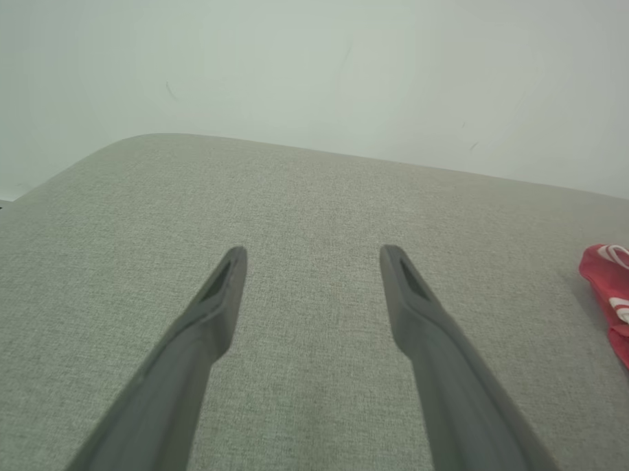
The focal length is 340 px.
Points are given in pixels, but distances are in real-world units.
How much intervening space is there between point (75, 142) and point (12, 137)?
14.1 centimetres

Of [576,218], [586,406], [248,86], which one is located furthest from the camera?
[248,86]

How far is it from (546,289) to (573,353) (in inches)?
2.31

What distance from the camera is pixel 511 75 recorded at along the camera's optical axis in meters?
0.576

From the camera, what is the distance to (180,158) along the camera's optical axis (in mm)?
399

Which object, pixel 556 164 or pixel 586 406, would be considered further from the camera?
pixel 556 164

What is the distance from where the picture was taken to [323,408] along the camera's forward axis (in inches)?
7.00

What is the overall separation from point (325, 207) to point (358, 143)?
36.7cm

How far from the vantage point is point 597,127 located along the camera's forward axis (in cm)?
60.8

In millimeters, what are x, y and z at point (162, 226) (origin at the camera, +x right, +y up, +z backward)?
(-129, 8, -280)

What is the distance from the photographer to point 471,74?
1.902 feet

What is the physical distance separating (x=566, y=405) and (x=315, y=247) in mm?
194

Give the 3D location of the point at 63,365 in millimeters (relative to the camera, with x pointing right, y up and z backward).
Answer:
(-142, -74, -179)

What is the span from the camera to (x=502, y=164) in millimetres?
654

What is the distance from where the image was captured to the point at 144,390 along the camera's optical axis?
61 millimetres

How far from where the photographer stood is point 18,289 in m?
0.216

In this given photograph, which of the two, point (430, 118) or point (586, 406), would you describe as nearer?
point (586, 406)

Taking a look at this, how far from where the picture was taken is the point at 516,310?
0.794ft

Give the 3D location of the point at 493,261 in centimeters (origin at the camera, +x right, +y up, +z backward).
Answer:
(15.3, -2.2, -28.4)

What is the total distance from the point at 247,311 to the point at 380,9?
0.546 metres

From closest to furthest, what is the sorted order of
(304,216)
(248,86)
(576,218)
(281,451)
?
(281,451) < (304,216) < (576,218) < (248,86)

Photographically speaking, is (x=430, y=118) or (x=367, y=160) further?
(x=430, y=118)

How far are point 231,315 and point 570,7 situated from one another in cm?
72.1
